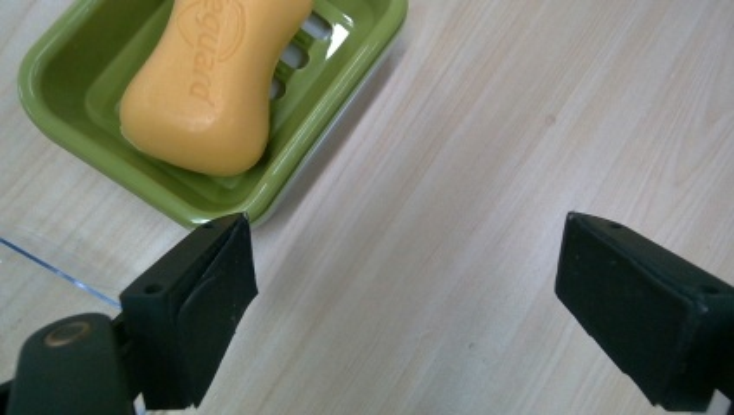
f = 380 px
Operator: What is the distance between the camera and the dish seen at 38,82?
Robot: I'd say 12.3 cm.
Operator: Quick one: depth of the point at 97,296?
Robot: Close to 15.4 cm.
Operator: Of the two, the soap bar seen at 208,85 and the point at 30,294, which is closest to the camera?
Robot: The soap bar seen at 208,85, I think.
